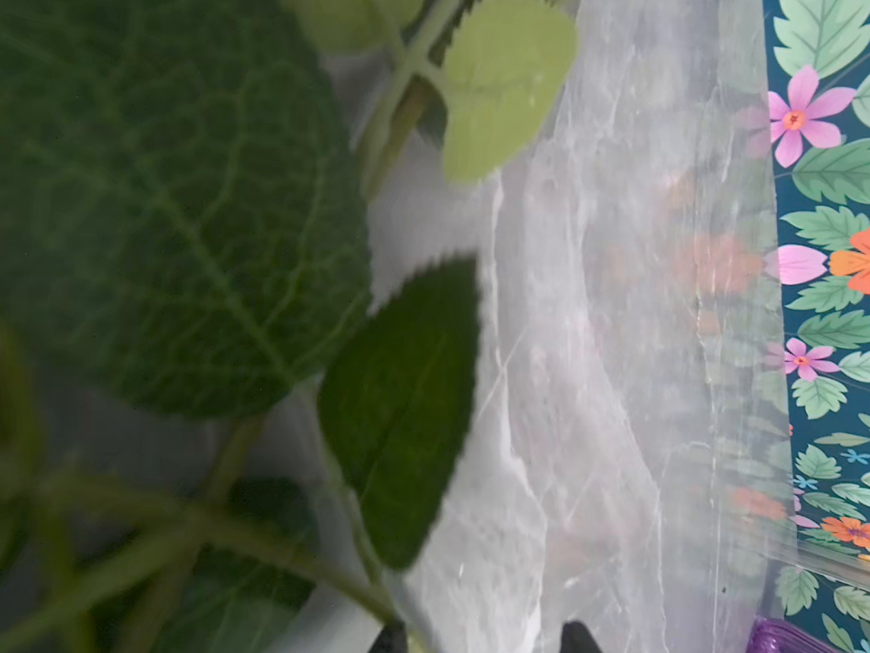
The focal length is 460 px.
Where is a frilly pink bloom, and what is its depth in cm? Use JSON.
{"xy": [796, 125], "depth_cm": 31.1}
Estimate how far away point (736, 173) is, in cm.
25.9
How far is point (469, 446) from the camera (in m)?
0.123
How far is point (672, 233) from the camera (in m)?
0.204
